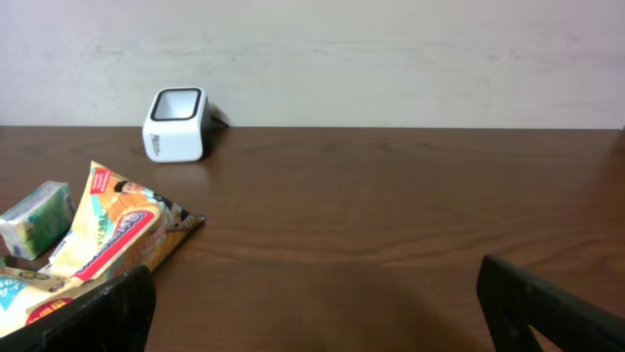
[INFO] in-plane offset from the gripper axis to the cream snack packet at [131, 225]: left: 16.2 centimetres, down: 8.8 centimetres
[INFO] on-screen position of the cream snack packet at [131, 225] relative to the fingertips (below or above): above
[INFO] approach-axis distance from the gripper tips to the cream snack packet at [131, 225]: 16.6 centimetres
